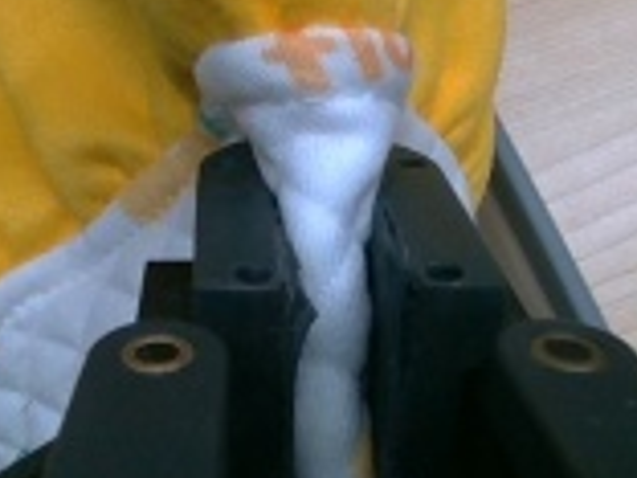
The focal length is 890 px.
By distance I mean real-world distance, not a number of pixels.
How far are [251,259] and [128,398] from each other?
0.064 ft

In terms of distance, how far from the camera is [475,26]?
143 millimetres

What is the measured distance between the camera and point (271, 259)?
8.2 cm

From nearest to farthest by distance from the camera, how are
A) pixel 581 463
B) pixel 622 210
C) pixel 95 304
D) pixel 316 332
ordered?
pixel 581 463
pixel 316 332
pixel 95 304
pixel 622 210

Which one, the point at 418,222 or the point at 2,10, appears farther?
the point at 2,10

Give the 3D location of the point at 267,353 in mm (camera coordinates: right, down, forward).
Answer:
(-5, 10, 80)

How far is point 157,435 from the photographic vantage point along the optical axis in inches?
2.50

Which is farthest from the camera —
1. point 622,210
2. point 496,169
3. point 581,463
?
point 622,210

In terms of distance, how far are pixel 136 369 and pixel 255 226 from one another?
0.069 feet

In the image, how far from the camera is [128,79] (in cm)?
11.9

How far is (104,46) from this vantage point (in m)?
0.119

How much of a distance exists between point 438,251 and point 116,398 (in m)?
0.033

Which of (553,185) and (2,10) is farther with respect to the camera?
(553,185)

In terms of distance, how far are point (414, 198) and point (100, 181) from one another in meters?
0.053

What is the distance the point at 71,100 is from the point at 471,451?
0.075m

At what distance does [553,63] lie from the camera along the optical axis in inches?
11.71

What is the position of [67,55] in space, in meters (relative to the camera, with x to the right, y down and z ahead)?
(-0.036, -0.026, 0.123)

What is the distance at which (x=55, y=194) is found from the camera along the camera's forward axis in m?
0.137

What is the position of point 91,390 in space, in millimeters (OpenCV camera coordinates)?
(-18, 12, 68)

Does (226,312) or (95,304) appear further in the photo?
(95,304)

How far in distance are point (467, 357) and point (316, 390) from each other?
1.6 centimetres

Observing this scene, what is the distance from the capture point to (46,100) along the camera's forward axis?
12.6 centimetres

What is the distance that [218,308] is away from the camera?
0.078 metres
